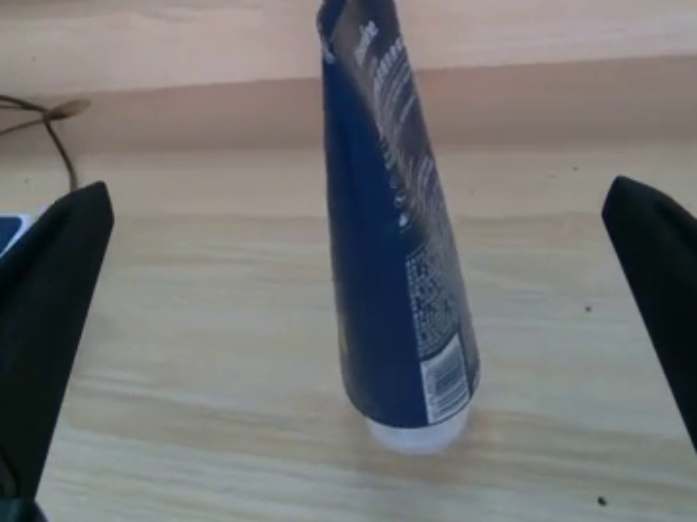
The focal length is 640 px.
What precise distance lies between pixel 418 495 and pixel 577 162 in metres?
0.246

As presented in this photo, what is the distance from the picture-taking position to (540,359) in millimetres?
290

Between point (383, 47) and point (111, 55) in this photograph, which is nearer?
point (383, 47)

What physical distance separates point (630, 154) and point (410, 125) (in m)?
0.274

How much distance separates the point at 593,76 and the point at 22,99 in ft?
1.804

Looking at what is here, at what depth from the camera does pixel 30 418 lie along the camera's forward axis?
84 mm

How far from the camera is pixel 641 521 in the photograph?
9.13 inches

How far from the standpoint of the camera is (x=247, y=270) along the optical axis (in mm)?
375

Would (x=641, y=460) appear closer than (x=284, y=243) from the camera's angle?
Yes

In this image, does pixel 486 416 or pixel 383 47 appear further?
pixel 486 416

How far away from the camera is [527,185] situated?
1.289ft

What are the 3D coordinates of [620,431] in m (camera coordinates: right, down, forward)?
(0.107, 0.067, 0.259)

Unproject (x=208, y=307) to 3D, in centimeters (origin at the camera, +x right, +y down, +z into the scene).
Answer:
(-7.9, 2.6, 35.7)

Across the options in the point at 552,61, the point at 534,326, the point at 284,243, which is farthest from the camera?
the point at 552,61

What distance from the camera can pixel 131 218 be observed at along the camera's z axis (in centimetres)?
44.3

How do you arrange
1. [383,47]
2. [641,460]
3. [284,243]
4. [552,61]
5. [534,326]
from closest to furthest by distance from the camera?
[383,47]
[641,460]
[534,326]
[284,243]
[552,61]

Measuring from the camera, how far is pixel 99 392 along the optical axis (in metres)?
0.322

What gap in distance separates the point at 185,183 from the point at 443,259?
304 millimetres

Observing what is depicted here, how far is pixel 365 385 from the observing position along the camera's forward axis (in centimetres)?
23.5

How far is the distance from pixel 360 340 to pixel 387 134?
0.080m

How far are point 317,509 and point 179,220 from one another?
236 mm

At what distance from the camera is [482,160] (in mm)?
423

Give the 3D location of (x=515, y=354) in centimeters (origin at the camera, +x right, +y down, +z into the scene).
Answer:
(7.6, 4.2, 29.6)
